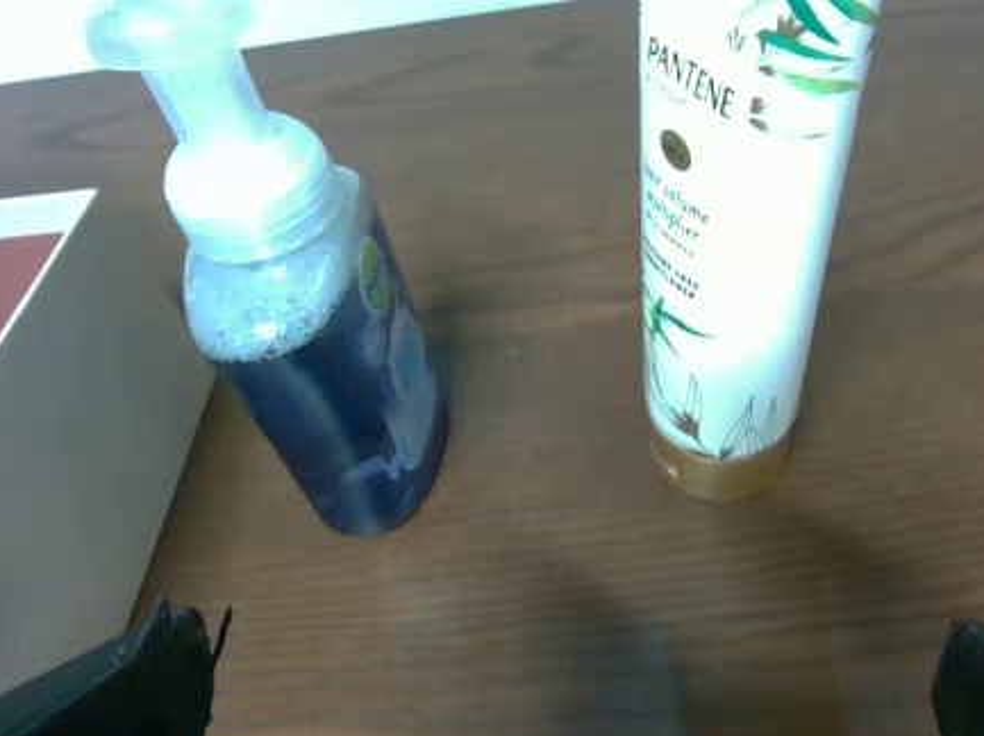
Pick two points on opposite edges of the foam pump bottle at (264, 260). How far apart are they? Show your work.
Physical size ≈ 5.6 cm
Edges: (185, 289), (380, 218)
Size in pixels = √((380 - 185)² + (289 - 218)²) = 208 px
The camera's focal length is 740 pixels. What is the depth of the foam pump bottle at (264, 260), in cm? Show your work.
Depth = focal length × physical size / size in pixels = 740 × 5.6 / 208 = 19.9 cm
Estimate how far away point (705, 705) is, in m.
0.21
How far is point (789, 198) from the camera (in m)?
0.16
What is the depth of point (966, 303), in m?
0.30
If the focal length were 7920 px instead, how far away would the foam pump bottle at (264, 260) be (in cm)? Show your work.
Depth = focal length × physical size / size in pixels = 7920 × 5.6 / 208 = 213.2 cm
